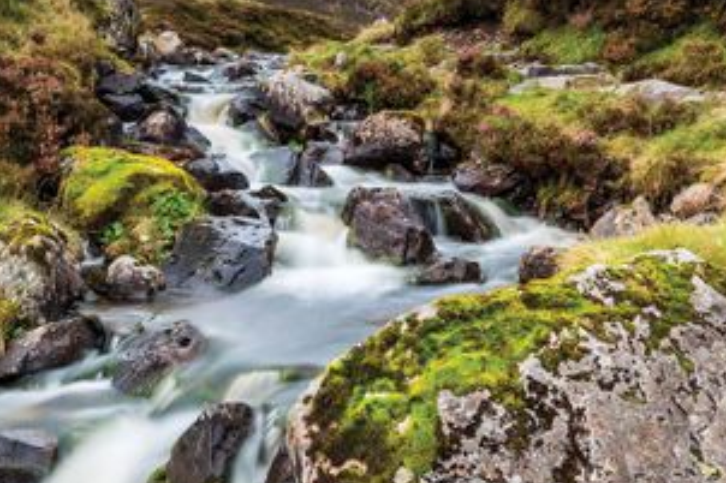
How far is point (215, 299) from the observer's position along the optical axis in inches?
416

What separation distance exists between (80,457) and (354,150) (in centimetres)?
1104

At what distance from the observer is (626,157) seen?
12.9 m

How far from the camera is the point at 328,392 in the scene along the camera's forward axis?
16.6 ft

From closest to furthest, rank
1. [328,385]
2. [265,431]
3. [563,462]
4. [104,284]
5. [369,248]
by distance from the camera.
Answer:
[563,462] → [328,385] → [265,431] → [104,284] → [369,248]

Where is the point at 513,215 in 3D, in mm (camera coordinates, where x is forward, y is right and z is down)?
(14053, 3047, -550)

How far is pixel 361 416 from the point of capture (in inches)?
184

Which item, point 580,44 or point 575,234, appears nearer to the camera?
point 575,234

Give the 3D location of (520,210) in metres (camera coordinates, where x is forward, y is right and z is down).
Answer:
(14.28, 3.25, -0.66)

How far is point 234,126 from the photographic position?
19985 millimetres

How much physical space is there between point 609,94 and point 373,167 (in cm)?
552

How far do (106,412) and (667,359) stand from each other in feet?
18.8

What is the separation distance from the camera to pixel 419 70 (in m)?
19.7

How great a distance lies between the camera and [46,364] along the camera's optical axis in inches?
326

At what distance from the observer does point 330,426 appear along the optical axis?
480cm

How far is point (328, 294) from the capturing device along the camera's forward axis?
11027 millimetres

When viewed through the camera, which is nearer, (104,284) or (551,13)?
(104,284)

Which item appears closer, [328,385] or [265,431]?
[328,385]

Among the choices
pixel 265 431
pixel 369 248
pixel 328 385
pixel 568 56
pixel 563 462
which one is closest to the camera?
pixel 563 462

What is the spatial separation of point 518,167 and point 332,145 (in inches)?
209

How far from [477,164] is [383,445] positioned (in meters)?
11.7

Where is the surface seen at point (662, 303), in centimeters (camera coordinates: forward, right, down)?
(500, 216, 44)

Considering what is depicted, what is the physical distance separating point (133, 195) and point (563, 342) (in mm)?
8973
